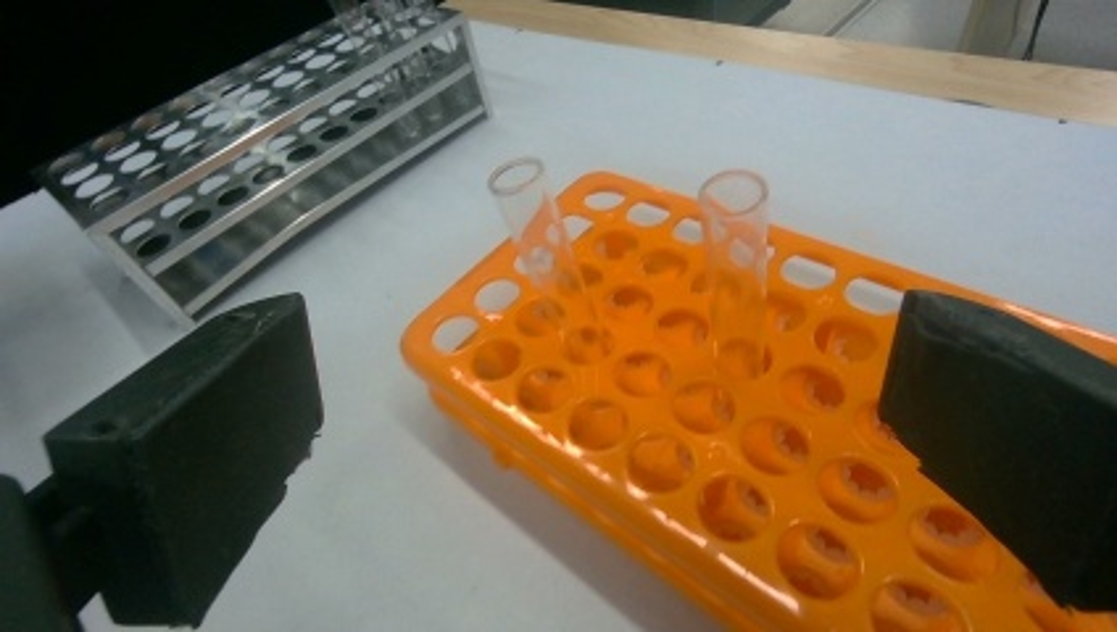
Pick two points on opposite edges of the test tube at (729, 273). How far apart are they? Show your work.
Actual span ≈ 1.4 cm
Edges: (707, 273), (765, 273)
Span in pixels = 765 − 707 = 58 px
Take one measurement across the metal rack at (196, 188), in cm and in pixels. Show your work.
Actual span ≈ 10.8 cm
Edges: (232, 72), (330, 210)
Span in pixels = √((330 − 232)² + (210 − 72)²) = 169 px
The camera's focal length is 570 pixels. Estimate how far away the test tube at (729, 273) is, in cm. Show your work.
Distance = focal length × actual span ÷ span in pixels = 570 × 1.4 ÷ 58 = 13.8 cm
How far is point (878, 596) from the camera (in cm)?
12.9
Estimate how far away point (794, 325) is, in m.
0.185
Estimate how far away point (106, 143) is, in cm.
31.8
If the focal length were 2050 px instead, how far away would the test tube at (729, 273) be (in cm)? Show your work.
Distance = focal length × actual span ÷ span in pixels = 2050 × 1.4 ÷ 58 = 49.5 cm
